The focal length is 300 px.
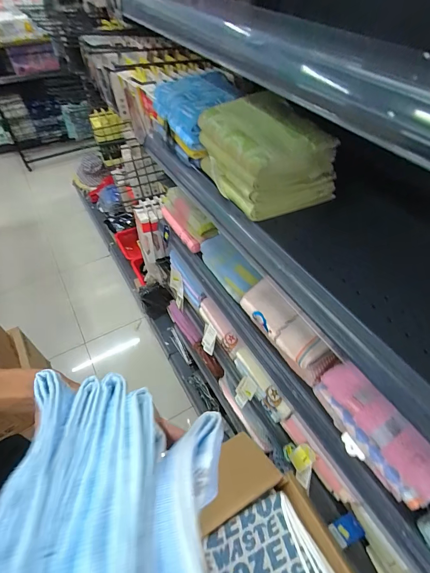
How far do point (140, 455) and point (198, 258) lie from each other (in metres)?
0.587

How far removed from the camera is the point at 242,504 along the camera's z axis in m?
0.546

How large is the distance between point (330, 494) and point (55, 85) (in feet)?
9.089

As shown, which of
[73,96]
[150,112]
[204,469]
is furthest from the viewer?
[73,96]

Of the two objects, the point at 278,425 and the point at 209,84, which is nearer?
the point at 209,84

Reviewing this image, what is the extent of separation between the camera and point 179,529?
0.206 metres

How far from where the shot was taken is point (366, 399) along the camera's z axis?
1.456 ft

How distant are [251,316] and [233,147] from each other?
0.992 ft

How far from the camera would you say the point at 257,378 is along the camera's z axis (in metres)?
0.704

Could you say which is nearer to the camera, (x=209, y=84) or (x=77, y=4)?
(x=209, y=84)

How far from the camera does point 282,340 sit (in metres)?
0.541

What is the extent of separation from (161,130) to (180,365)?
103.3 cm

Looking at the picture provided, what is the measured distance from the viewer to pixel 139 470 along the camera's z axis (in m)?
0.209

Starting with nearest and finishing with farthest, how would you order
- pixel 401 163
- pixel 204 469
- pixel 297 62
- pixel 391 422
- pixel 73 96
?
1. pixel 204 469
2. pixel 297 62
3. pixel 391 422
4. pixel 401 163
5. pixel 73 96

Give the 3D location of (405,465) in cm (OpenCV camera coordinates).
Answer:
(25.2, 23.7, 40.0)

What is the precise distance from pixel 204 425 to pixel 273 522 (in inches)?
17.17

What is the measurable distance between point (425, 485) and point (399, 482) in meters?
0.030

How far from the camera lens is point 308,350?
51.8 cm

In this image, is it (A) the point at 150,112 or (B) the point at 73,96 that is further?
(B) the point at 73,96

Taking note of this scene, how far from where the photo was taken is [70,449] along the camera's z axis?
0.217 meters

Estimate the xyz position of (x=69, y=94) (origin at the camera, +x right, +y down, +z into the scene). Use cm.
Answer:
(-99.4, -131.2, 207.5)

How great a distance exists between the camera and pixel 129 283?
172.1cm

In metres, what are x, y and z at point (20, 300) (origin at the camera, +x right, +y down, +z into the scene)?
(-1.215, 0.086, 1.902)
